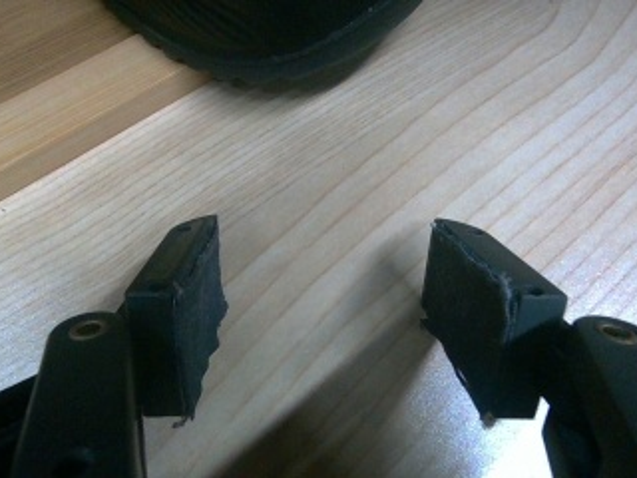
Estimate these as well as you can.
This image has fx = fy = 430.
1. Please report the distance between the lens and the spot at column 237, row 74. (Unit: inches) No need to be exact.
4 inches.
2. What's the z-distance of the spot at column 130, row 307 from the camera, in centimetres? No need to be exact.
6 centimetres.
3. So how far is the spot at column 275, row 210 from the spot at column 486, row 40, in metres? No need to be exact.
0.09 metres.
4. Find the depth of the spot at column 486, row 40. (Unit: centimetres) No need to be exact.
15 centimetres.
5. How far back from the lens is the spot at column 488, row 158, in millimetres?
129 millimetres.
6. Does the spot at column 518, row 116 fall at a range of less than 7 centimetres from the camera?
No.
